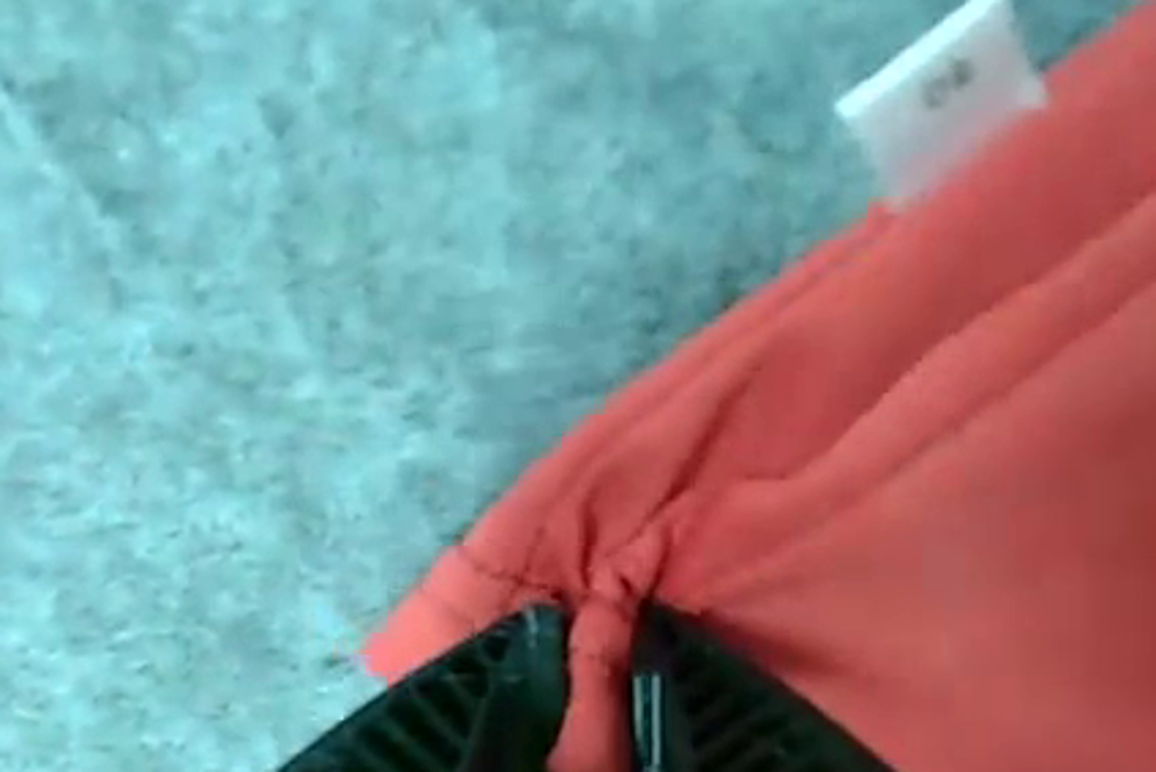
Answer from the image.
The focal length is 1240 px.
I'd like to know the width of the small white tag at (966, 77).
Around 1.1 centimetres, I'd say.
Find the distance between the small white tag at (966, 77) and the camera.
About 10.6 centimetres.
